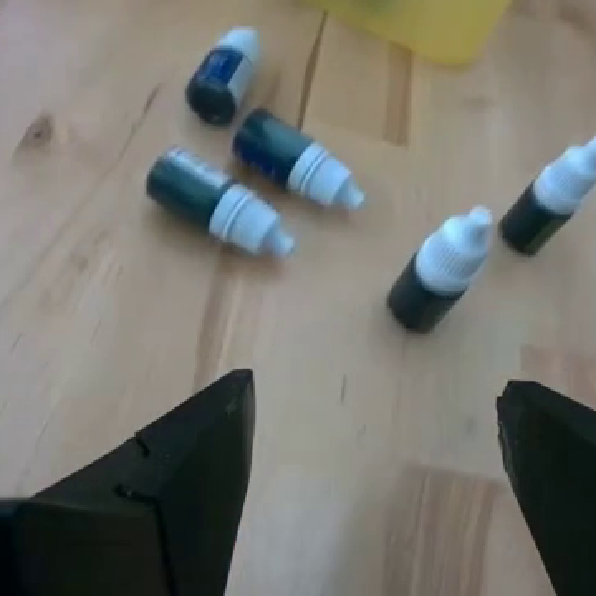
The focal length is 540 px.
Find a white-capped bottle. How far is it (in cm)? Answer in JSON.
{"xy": [545, 207], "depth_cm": 18.5}
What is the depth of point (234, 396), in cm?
9.0
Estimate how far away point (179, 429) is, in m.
0.08
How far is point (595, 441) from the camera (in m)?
0.08
